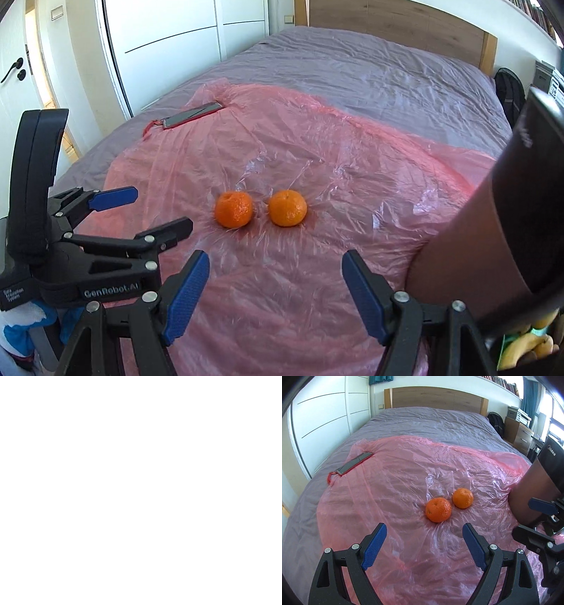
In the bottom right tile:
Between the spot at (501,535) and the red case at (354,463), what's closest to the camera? spot at (501,535)
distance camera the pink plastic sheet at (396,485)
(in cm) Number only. 23.7
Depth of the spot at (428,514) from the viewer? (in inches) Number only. 7.4
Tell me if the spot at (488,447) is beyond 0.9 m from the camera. Nope.
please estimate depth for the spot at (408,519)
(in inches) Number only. 7.5
